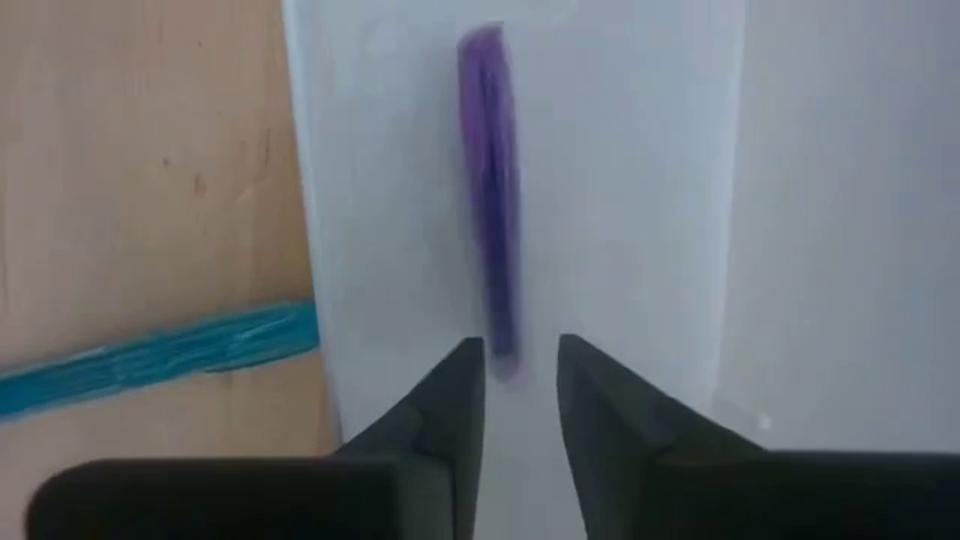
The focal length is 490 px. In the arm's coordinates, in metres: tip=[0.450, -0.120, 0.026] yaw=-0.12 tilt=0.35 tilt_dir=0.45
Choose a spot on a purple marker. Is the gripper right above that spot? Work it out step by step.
Purple marker: at (485, 95)
Where the gripper would land: (480, 319)
Offset right in the picture ≈ 0.001 m
Offset up in the picture ≈ 0.061 m
Picture right, in the arm's axes = (cos(yaw), sin(yaw)) = (cos(-0.12), sin(-0.12)) = (0.993, -0.120)
Picture up, in the arm's axes = (-sin(yaw), cos(yaw)) = (0.120, 0.993)
Move = offset right · picture right + offset up · picture up = 0.001 · (0.993, -0.120) + 0.061 · (0.120, 0.993) = (0.008, 0.060) m
New position = tip + move = (0.450, -0.120) + (0.008, 0.060) = (0.458, -0.060) m
Distance to move = √(0.008² + 0.060²) = 0.061 m
Lined up (within 0.02 m)? 0.061 ≥ 0.02, so no
